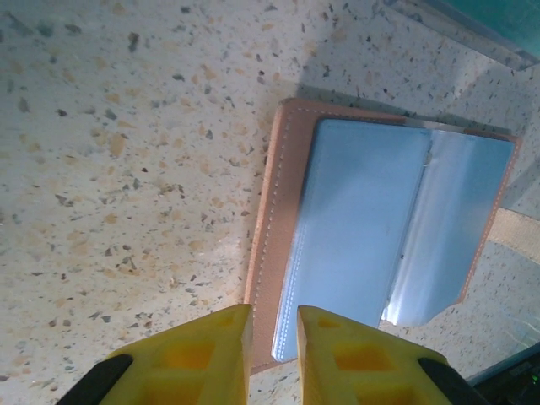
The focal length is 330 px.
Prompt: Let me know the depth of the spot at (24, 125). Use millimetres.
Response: It's about 71 mm away.

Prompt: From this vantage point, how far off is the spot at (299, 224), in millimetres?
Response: 109 mm.

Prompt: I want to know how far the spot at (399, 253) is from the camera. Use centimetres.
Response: Estimated at 14.4 cm.

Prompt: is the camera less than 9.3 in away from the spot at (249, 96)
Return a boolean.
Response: True

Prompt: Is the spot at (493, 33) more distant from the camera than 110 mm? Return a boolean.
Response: True

